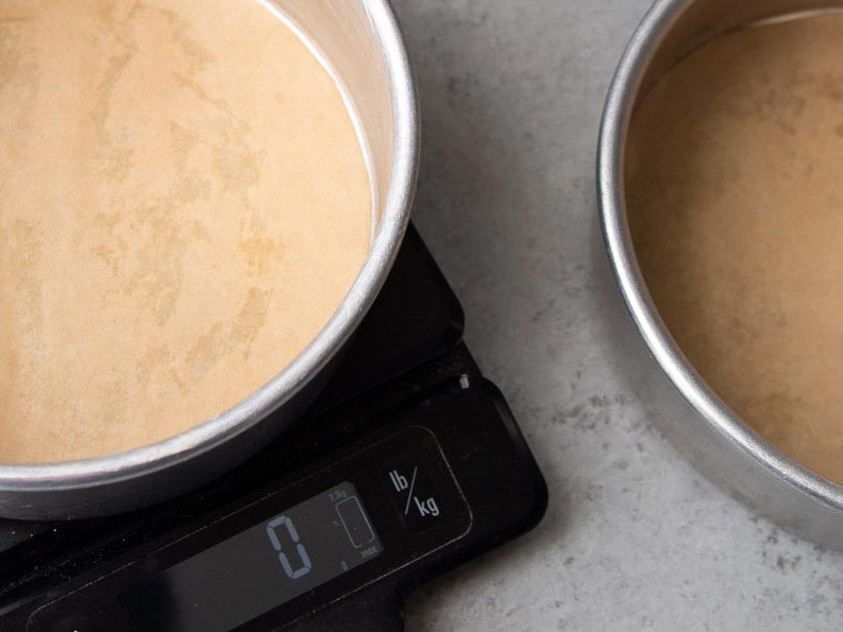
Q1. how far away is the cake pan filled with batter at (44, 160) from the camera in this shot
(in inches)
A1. About 26.3 inches.

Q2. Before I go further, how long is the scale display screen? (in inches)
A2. About 2.7 inches.

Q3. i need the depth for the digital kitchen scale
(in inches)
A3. About 24.2 inches.

